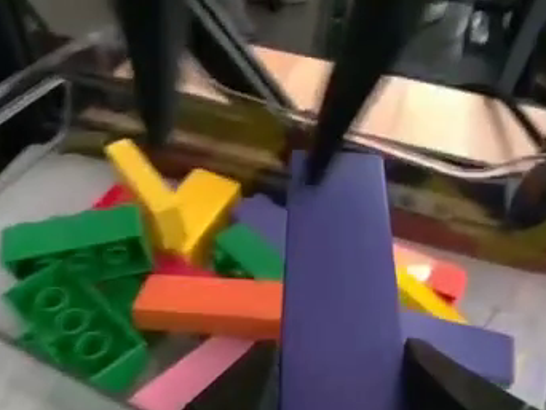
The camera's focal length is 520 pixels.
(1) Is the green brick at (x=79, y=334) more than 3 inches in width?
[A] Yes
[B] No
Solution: B
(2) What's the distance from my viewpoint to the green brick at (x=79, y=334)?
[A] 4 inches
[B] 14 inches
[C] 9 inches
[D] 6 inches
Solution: C
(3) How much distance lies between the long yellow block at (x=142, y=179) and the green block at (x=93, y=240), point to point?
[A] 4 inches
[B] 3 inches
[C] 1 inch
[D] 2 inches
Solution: D
